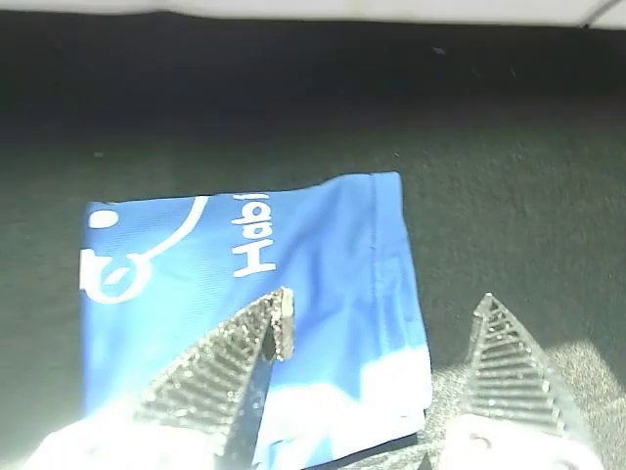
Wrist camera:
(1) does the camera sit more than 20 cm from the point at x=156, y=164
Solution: Yep
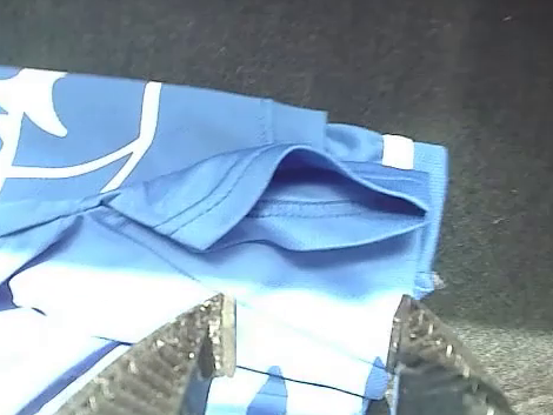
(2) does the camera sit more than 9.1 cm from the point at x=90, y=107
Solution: Yep
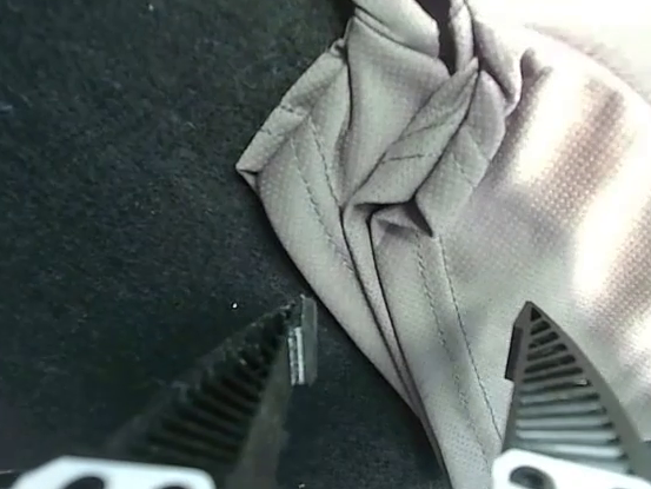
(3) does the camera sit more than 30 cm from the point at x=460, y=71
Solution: Nope
